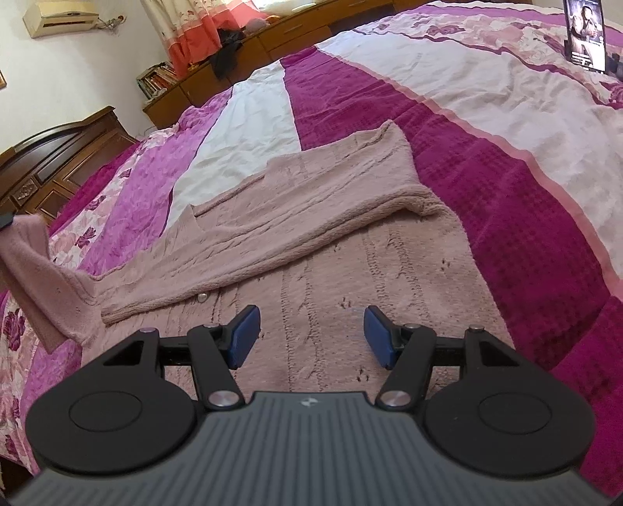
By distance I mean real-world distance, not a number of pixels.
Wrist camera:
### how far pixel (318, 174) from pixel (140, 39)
3.020 meters.

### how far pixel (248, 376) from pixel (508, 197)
0.219 meters.

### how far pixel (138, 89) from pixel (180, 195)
2.494 meters.

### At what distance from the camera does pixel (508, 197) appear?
0.163 meters.

